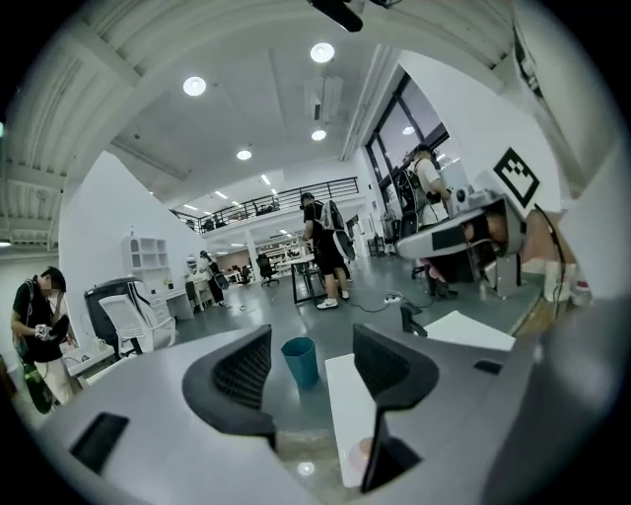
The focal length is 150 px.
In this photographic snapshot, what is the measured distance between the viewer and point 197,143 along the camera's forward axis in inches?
161.22

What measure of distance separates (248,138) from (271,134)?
934mm

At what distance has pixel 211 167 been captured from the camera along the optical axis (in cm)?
557.0

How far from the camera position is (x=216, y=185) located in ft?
22.531

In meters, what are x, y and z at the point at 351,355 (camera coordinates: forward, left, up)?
(0.494, -0.141, -0.395)

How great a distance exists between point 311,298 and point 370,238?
4.932m

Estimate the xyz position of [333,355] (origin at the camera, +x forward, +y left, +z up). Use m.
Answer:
(1.126, -0.165, -0.889)

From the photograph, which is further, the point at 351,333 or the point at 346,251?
the point at 346,251

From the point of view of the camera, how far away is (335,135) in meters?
5.616

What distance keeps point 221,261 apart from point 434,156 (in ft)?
35.481

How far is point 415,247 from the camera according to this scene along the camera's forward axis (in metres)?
0.151

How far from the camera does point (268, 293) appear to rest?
392.2cm

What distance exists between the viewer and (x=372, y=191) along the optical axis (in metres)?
5.667

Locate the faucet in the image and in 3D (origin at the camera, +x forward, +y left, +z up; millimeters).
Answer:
(408, 319), at (430, -318, -226)

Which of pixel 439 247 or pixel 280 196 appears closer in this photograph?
pixel 439 247

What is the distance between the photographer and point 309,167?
668.0cm

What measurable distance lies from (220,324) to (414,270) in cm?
367.9

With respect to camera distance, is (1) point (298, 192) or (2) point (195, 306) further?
(1) point (298, 192)
